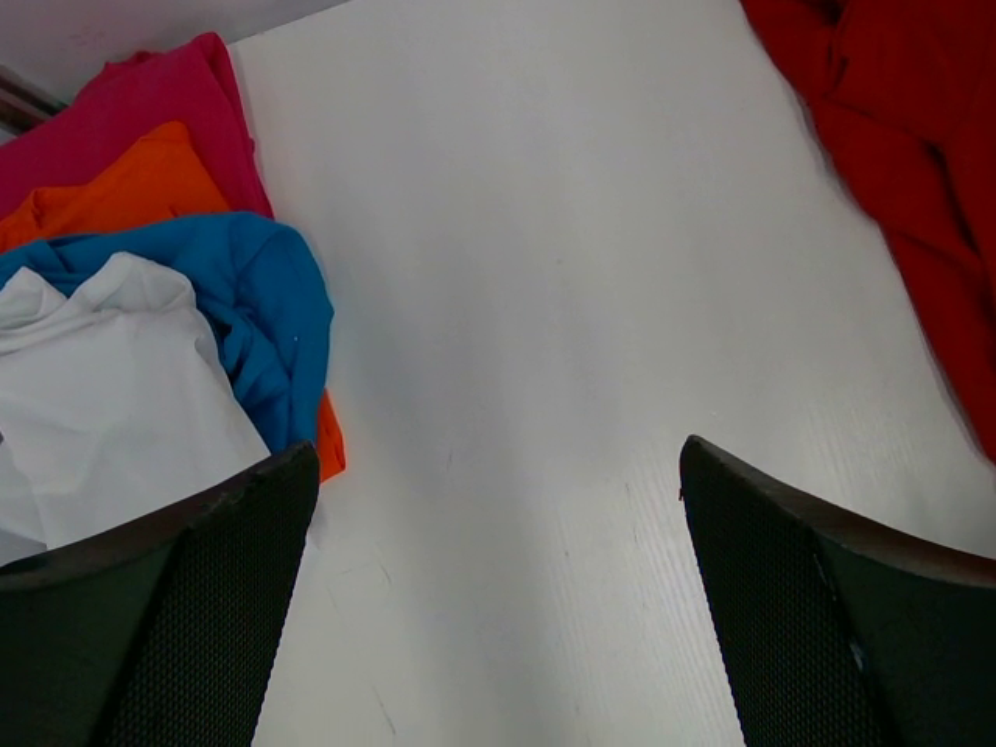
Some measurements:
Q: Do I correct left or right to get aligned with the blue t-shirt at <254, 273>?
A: Left!
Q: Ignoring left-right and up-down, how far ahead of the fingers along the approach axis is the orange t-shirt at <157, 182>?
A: The orange t-shirt at <157, 182>: 267 millimetres.
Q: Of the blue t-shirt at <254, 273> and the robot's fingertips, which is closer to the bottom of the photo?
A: The robot's fingertips are closer to the bottom edge than the blue t-shirt at <254, 273>.
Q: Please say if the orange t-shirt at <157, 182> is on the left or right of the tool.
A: Pretty sure it's left.
